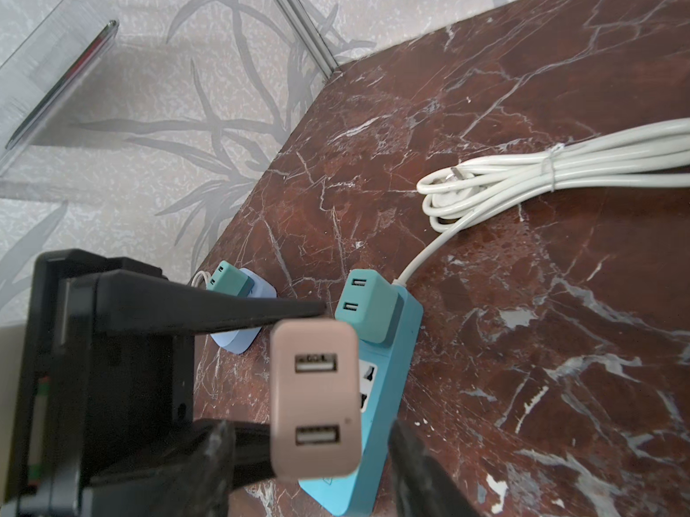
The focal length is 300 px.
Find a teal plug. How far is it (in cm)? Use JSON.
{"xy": [369, 295], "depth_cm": 20.5}
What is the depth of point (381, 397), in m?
0.216
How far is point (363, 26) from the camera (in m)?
0.598
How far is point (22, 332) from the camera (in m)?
0.116
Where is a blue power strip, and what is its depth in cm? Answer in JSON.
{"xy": [346, 495], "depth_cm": 19.6}
